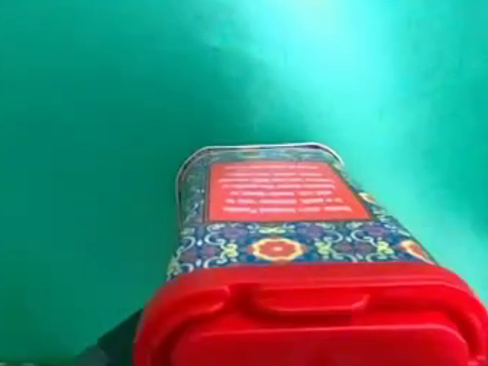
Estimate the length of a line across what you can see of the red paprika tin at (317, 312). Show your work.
Real span ≈ 4.7 cm
Edge pixels: (144, 312), (485, 312)
Span in pixels = 485 - 144 = 341 px
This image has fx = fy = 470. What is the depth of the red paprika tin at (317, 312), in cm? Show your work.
Distance from the camera = focal length × real span / span in pixels = 470 × 4.7 / 341 = 6.5 cm
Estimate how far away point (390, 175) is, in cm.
15.2
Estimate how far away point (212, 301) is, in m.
0.062
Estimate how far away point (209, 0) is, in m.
0.131
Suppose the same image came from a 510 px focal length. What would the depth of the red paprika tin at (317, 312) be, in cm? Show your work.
Distance from the camera = focal length × real span / span in pixels = 510 × 4.7 / 341 = 7.0 cm
